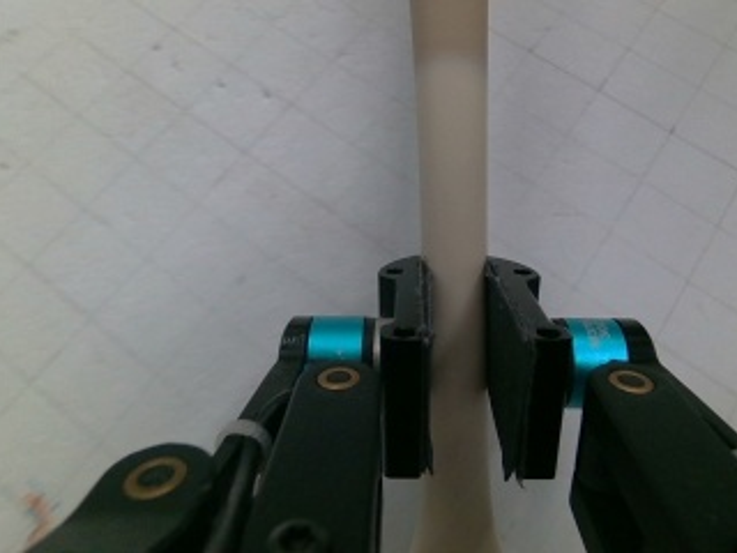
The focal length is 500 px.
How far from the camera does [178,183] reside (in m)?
0.14

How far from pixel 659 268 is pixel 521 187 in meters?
0.04

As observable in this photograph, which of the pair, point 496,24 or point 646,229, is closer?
point 646,229

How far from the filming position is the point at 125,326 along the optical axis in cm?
13.0

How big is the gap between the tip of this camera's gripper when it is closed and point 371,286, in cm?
2.4

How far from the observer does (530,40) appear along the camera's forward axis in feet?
0.50

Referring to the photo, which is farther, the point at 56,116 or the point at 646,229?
the point at 56,116

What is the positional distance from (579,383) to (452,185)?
0.04 metres

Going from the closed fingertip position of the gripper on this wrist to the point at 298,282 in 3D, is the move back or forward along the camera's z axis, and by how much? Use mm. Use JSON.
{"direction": "forward", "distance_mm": 19}

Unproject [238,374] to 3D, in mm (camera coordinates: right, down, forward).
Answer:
(-32, 24, 125)

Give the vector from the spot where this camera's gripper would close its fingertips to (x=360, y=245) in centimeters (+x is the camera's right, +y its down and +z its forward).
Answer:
(-2.0, -1.6, 2.1)

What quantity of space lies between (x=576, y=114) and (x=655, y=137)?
0.02m

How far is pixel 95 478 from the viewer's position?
119 mm

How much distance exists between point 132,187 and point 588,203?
0.413ft

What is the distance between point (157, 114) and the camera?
15.0 centimetres

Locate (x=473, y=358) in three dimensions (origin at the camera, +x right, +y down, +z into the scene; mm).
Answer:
(20, 15, 93)

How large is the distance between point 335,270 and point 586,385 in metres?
0.08

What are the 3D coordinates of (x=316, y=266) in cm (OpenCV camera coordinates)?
(-1.3, -0.3, 13.2)

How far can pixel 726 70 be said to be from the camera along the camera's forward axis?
14.5 centimetres

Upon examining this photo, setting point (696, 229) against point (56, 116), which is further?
point (56, 116)

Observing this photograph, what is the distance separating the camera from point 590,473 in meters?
0.07

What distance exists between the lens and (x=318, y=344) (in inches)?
3.22

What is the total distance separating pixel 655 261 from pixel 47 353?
15.7cm

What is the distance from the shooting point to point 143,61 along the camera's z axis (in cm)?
15.6

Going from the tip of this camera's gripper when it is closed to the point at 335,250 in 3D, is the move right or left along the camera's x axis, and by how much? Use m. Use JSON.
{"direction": "left", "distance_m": 0.027}
